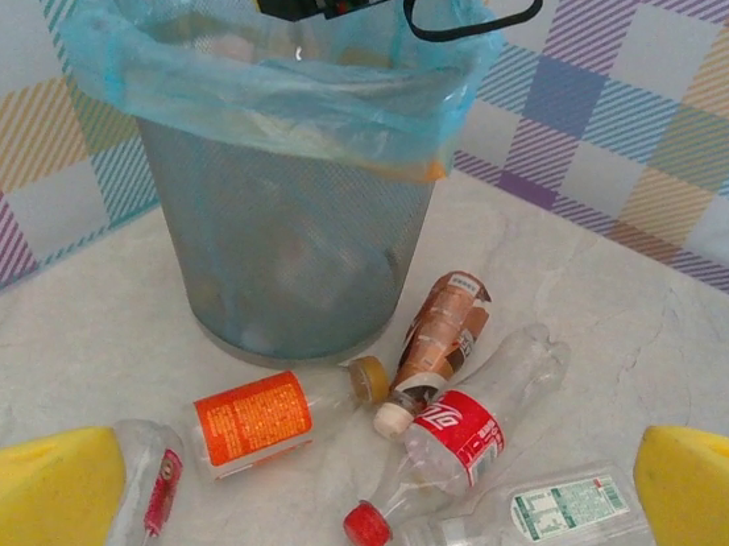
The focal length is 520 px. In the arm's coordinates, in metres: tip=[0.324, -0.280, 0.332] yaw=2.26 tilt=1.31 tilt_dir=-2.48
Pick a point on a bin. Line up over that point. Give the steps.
Bin: at (295, 139)
Where the gripper would land: below the picture
Gap right in the picture ≈ -0.035 m
Gap up in the picture ≈ 0.192 m
Picture right, in the arm's axes = (cos(yaw), sin(yaw)) = (cos(2.26), sin(2.26)) = (-0.636, 0.772)
Picture up, in the arm's axes = (-sin(yaw), cos(yaw)) = (-0.772, -0.636)
Move = gap right × picture right + gap up × picture up = -0.035 × (-0.636, 0.772) + 0.192 × (-0.772, -0.636) = (-0.126, -0.149) m
Target = tip + move = (0.324, -0.280) + (-0.126, -0.149) = (0.198, -0.429) m
Distance to move = √((-0.126)² + (-0.149)²) = 0.195 m
Lined up to begin with (within 0.02 m)? 0.195 ≥ 0.02, so no
